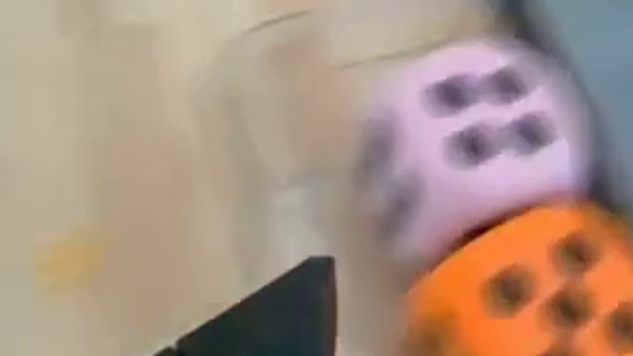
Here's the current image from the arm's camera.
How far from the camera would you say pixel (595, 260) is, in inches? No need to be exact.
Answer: 10 inches
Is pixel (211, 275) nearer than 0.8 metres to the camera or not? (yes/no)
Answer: yes
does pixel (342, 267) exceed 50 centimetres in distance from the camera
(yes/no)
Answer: no
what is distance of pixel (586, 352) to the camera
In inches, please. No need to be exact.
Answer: 9 inches
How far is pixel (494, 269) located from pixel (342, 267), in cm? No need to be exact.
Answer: 10 centimetres
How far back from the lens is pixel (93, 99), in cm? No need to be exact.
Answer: 37 centimetres
